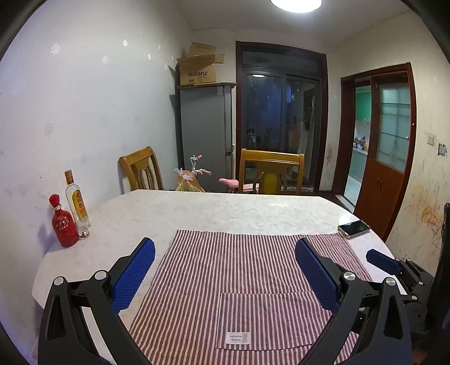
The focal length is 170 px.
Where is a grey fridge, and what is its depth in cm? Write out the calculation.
Location: (207, 132)
Opposite edges: (182, 137), (234, 137)
Size in the image = 234 - 182 = 52 px
Actual size: about 59.7 cm
Depth = focal length * actual size / size in the image = 170 * 59.7 / 52 = 195.2 cm
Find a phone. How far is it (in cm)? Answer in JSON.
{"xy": [353, 229], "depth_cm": 53.7}
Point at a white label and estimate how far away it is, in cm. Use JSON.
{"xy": [238, 337], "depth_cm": 24.3}
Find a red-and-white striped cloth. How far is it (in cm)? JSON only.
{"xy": [239, 267], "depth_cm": 43.4}
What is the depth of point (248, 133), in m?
2.66
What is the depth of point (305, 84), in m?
2.24
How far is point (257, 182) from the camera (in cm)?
109.1
